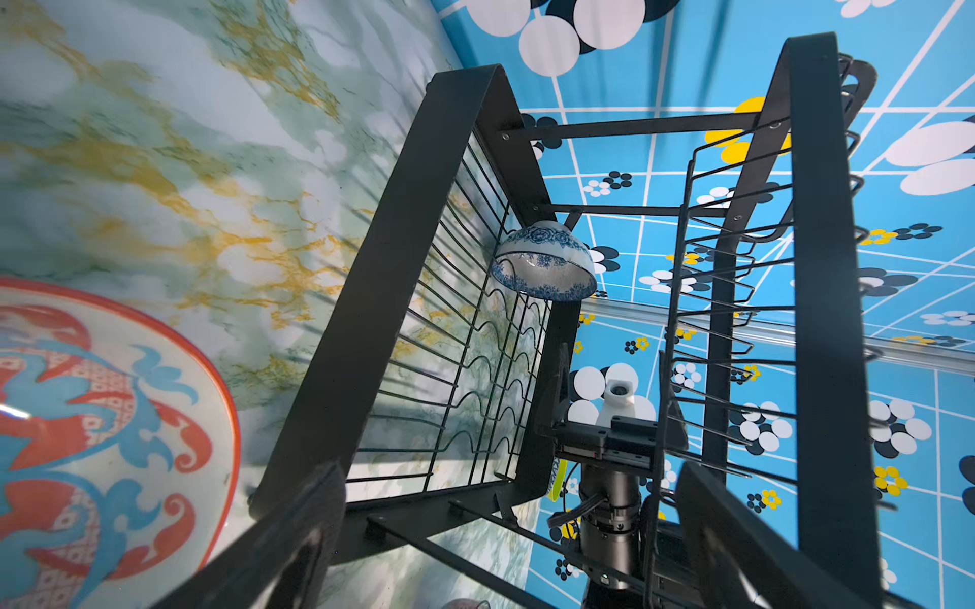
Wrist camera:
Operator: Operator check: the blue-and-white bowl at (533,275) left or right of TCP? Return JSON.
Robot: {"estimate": "right"}
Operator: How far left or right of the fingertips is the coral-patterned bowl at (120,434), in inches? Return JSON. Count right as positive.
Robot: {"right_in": -5.3}
